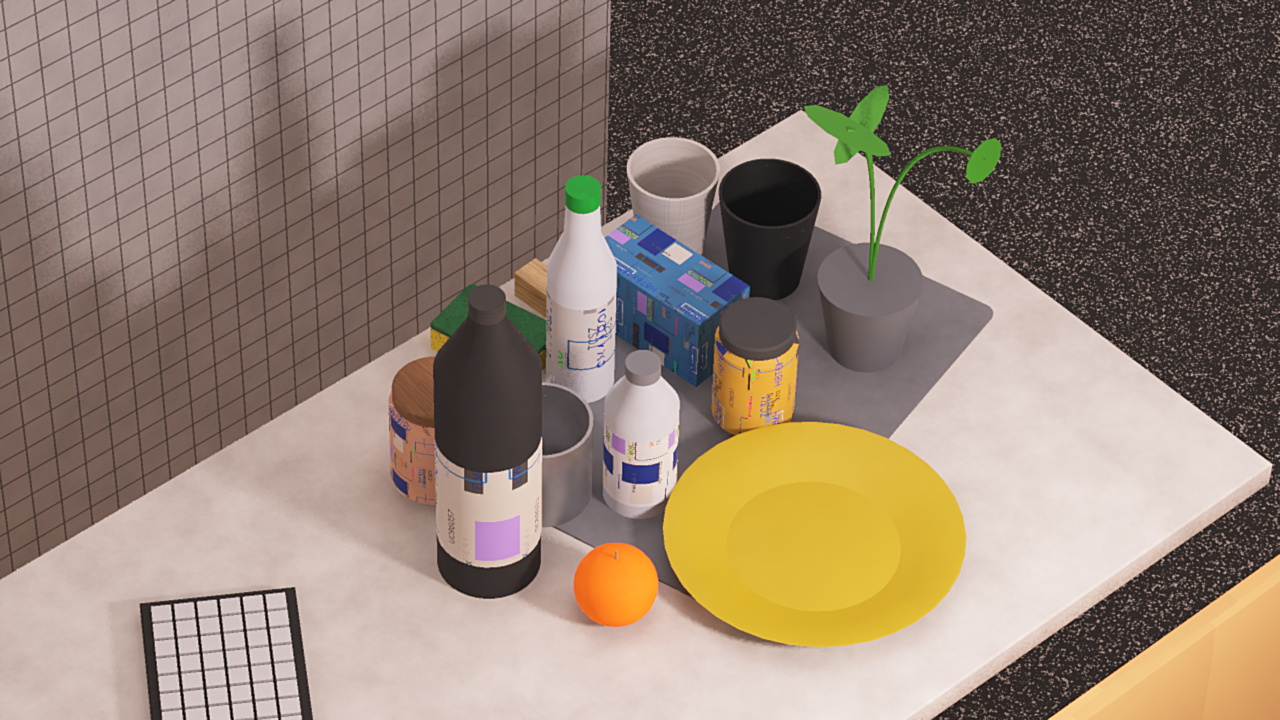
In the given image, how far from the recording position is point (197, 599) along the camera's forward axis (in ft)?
10.968

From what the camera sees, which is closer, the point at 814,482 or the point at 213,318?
the point at 814,482

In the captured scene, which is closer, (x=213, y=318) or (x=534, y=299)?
(x=534, y=299)

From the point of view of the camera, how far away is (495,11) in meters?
3.885

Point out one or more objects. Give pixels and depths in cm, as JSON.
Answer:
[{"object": "plate", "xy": [814, 534], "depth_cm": 342.0}, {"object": "bottle", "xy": [581, 297], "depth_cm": 343.5}]

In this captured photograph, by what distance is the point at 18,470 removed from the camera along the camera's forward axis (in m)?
3.781

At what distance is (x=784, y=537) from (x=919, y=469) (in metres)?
0.136

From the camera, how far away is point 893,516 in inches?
135.22

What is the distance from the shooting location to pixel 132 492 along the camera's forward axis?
12.867 feet

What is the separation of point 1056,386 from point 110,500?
37.62 inches

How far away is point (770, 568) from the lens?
11.126ft

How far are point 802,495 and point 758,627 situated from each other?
0.553 feet

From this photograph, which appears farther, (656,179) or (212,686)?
(656,179)

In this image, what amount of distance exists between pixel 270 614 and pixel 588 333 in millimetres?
377

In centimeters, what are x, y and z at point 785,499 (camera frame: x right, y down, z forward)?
(12.5, 12.0, 344.7)

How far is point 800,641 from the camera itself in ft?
10.870

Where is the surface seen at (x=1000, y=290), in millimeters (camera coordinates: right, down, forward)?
(327, -63, 3642)

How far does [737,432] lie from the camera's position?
11.460ft
